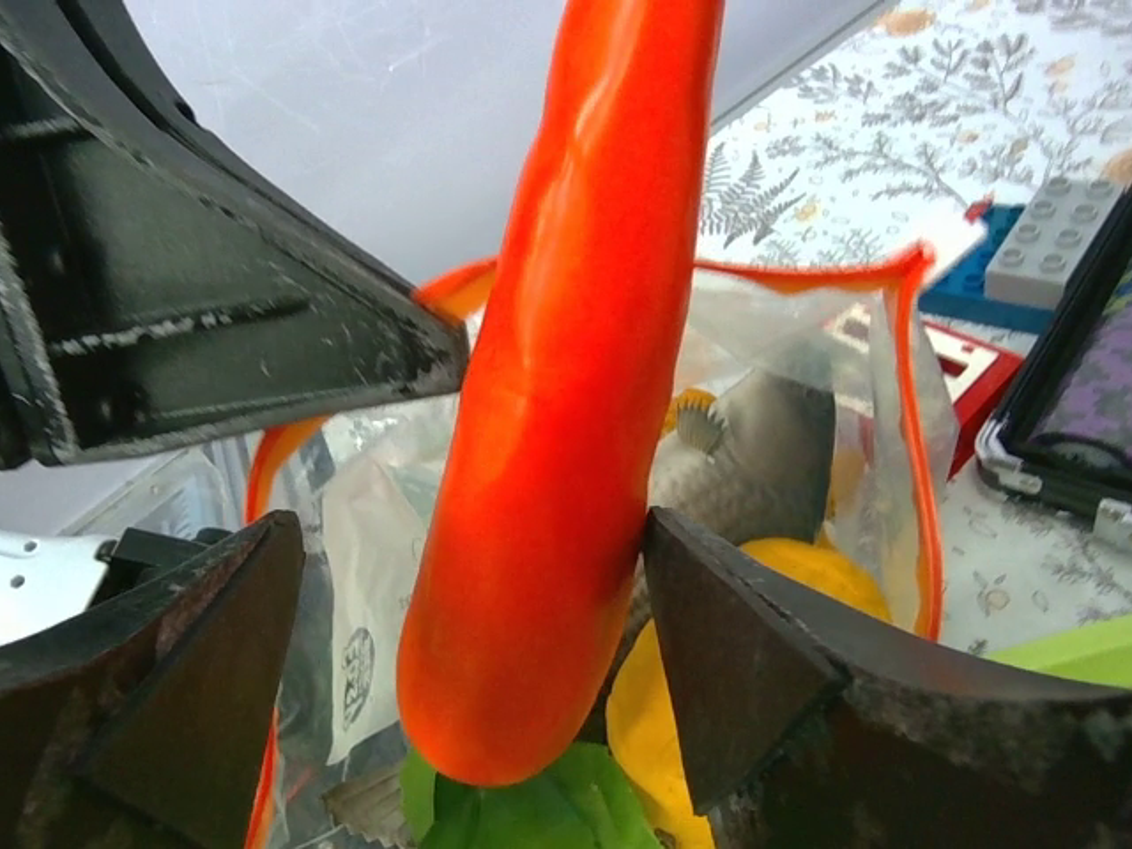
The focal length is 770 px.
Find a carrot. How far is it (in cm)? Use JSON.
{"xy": [566, 390], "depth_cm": 11.9}
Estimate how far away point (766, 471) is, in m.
0.236
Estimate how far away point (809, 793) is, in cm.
7.7
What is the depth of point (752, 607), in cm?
9.3
